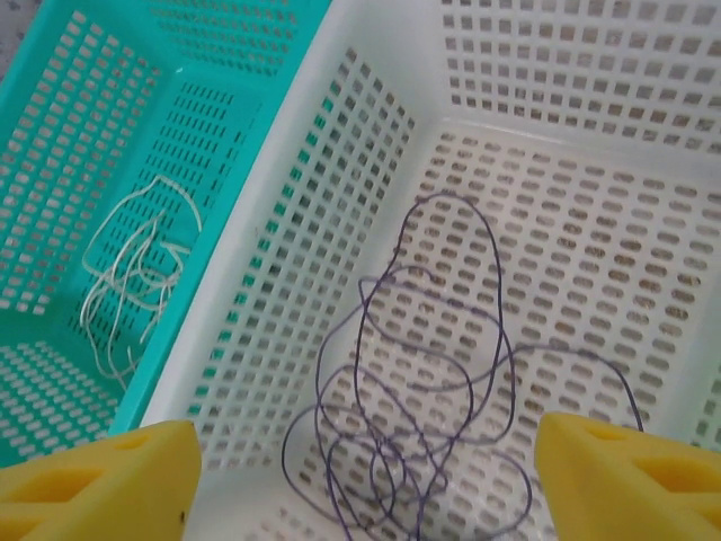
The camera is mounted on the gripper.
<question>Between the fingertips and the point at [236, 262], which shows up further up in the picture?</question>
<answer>In the picture, the point at [236, 262] appears further up.</answer>
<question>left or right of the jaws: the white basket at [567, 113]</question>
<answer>Right, as far as I can tell.</answer>
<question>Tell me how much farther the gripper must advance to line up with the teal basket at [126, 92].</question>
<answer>The teal basket at [126, 92] is 356 mm ahead.</answer>
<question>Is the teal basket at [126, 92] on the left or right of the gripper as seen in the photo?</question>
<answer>Pretty sure it's left.</answer>
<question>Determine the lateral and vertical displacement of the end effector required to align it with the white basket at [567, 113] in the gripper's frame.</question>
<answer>Move the gripper 118 mm to the right and 47 mm up.</answer>
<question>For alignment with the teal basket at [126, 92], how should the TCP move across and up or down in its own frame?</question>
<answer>In gripper coordinates, pointing the fingers straight at the teal basket at [126, 92] calls for a shift of 212 mm to the left and 50 mm up.</answer>
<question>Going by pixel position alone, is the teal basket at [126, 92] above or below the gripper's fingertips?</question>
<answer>In the frame, the teal basket at [126, 92] is above the gripper's fingertips.</answer>
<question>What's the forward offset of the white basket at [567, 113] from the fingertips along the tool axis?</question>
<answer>Roughly 196 mm.</answer>
